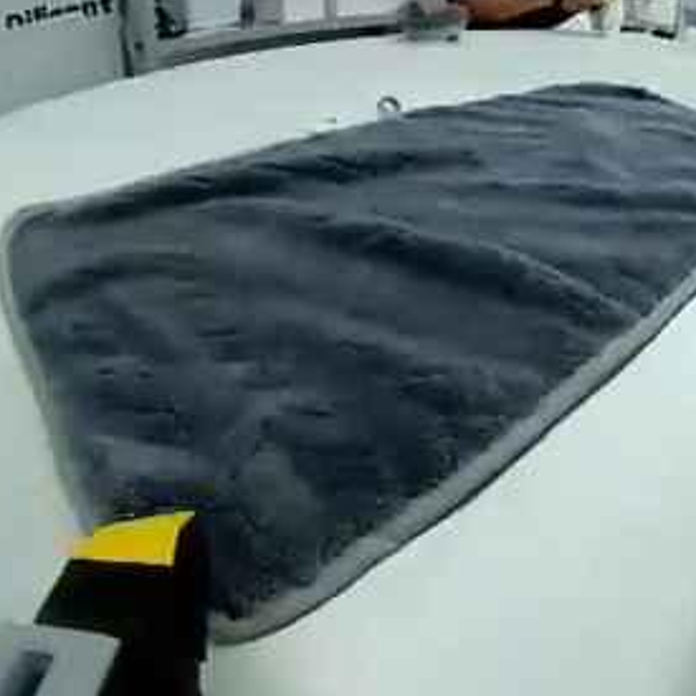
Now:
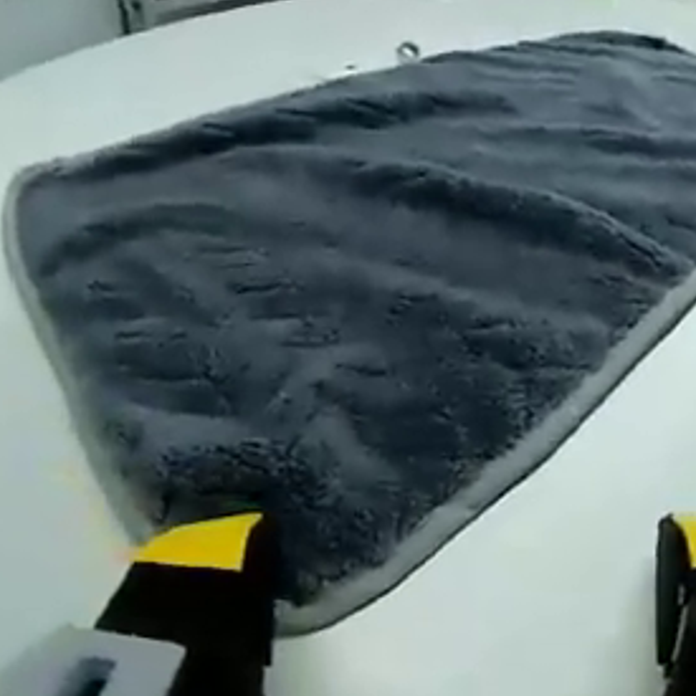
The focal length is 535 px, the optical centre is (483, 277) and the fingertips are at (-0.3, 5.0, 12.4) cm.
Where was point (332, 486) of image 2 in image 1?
[268, 510]
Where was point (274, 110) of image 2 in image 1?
[252, 164]
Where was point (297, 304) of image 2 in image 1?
[254, 349]
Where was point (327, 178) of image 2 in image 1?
[295, 232]
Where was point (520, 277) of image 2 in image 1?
[464, 328]
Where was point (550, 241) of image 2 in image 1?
[498, 294]
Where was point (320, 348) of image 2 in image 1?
[270, 389]
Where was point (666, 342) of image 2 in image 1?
[606, 389]
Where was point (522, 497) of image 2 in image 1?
[446, 531]
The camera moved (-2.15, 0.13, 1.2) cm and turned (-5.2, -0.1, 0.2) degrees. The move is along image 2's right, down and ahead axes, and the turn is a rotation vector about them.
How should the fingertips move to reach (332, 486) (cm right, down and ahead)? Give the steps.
In image 1: (268, 510)
Lens distortion: too large to triangulate
Estimated depth ~ 12.6 cm
Right of the camera ~ -3.9 cm
Down from the camera ~ 5.3 cm
Offset = (right, down, depth) - fingertips = (-3.9, 5.3, 12.6) - (-0.3, 5.0, 12.4) = (-3.6, 0.3, 0.2) cm
Would the fingertips close on that exact spot? maybe
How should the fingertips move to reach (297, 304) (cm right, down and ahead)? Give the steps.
In image 1: (254, 349)
Lens distortion: too large to triangulate
Estimated depth ~ 18.0 cm
Right of the camera ~ -6.5 cm
Down from the camera ~ 1.0 cm
Offset = (right, down, depth) - fingertips = (-6.5, 1.0, 18.0) - (-0.3, 5.0, 12.4) = (-6.2, -4.0, 5.6) cm
Would the fingertips close on that exact spot? no
